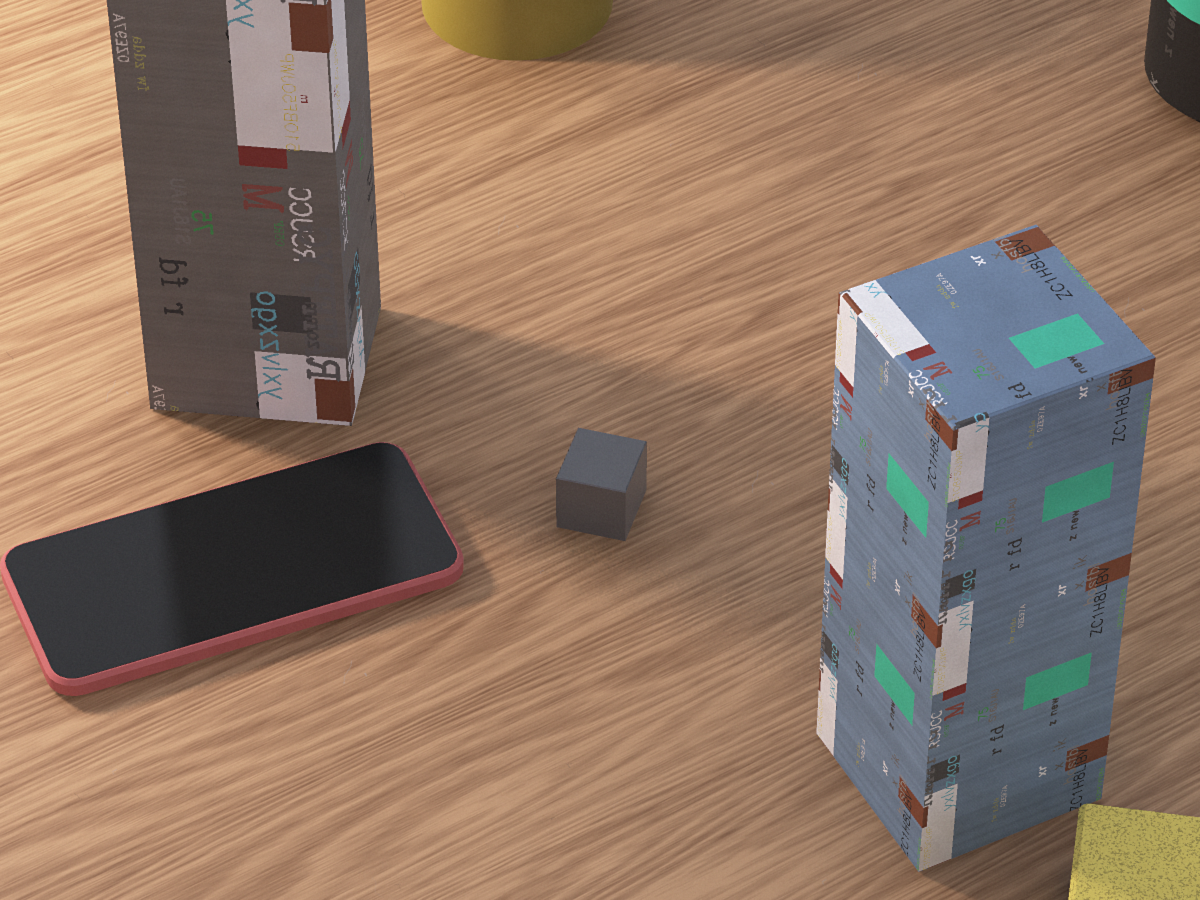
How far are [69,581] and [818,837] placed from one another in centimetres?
28.0

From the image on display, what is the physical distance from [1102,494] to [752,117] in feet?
1.33

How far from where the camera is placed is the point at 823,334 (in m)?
1.53

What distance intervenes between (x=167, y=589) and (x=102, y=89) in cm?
29.2

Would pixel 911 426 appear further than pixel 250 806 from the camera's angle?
No

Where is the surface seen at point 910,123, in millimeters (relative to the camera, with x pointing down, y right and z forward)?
(-129, 123, 1622)

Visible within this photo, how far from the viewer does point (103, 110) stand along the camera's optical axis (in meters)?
1.63

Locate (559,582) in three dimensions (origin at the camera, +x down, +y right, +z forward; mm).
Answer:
(46, -14, 1438)

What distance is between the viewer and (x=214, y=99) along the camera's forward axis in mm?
1397

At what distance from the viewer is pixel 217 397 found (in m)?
1.49

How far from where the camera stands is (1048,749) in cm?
133.1

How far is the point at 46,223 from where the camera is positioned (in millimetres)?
1579

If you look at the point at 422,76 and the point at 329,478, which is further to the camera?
the point at 422,76

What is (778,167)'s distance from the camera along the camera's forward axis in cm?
160.2

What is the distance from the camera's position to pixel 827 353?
152.4 centimetres

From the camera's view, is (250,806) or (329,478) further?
(329,478)

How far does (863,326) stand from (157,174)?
30.3 cm
